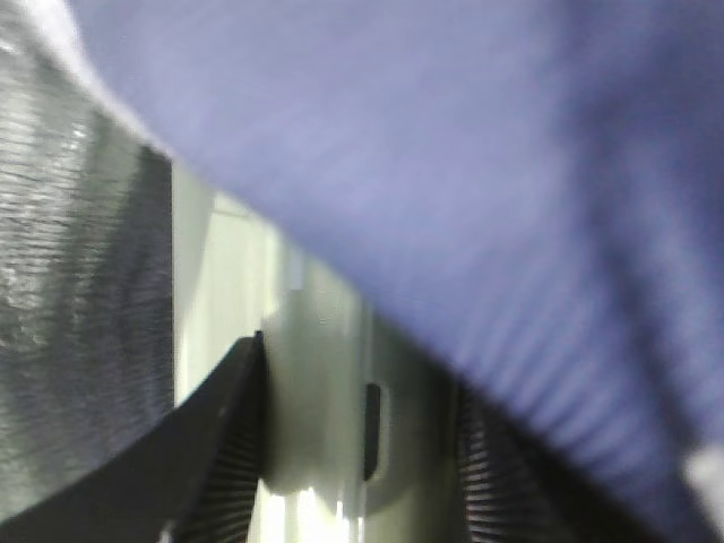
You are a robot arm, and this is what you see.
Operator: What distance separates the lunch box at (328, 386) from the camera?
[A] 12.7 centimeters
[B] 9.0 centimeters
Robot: [B] 9.0 centimeters
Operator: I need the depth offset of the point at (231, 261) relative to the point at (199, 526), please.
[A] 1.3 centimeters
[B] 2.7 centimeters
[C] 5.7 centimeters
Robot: [C] 5.7 centimeters
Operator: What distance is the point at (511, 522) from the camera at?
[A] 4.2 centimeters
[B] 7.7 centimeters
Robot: [B] 7.7 centimeters
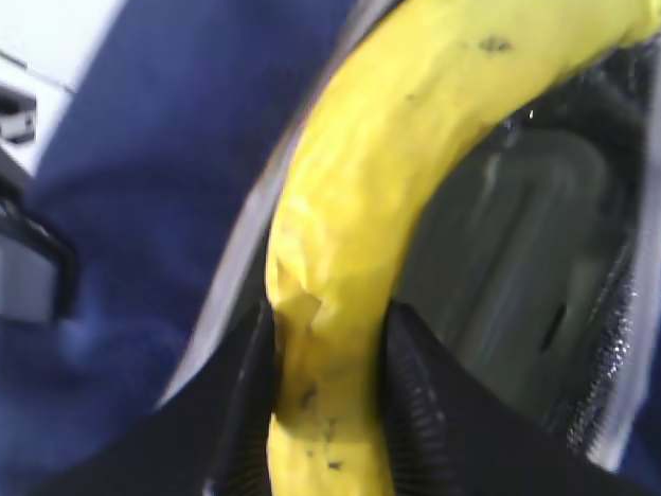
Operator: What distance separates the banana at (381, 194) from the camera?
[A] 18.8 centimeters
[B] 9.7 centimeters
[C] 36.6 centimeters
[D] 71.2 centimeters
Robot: [B] 9.7 centimeters
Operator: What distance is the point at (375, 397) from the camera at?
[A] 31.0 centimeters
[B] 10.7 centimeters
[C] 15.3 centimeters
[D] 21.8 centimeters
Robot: [B] 10.7 centimeters
